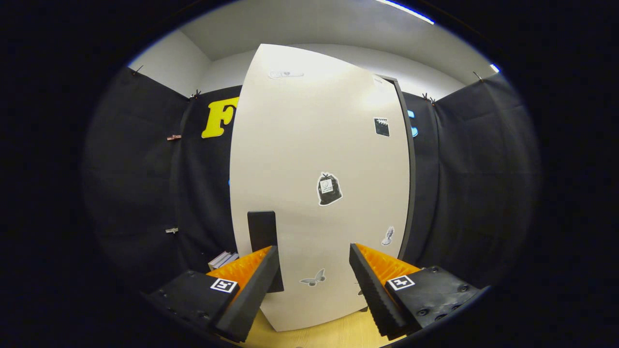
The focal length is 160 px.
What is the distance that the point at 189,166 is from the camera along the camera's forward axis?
688 mm

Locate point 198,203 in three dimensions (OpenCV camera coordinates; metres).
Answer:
(-0.621, 0.143, 0.690)

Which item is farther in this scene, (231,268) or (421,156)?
(421,156)

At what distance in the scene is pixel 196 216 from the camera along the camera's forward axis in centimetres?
68.2

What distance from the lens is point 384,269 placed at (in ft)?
0.300

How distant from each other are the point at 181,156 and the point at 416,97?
160.8cm

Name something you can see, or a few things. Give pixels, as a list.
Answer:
- floor [333, 333]
- black bag sticker [328, 188]
- pale grey butterfly sticker [314, 281]
- black-and-white clapperboard sticker [381, 126]
- shoe cabinet door [310, 159]

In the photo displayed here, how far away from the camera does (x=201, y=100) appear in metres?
0.706

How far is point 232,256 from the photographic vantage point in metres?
0.507

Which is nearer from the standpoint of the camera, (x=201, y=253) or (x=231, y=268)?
(x=231, y=268)

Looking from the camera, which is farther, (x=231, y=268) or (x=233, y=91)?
(x=233, y=91)

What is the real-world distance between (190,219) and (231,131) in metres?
0.610

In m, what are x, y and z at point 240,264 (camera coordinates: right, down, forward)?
(-0.060, 0.079, 0.103)

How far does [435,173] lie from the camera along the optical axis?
0.795 meters

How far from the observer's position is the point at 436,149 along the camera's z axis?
80.0 cm

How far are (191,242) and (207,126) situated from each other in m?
0.783

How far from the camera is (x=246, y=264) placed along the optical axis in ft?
0.344

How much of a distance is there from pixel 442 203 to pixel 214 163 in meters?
1.382
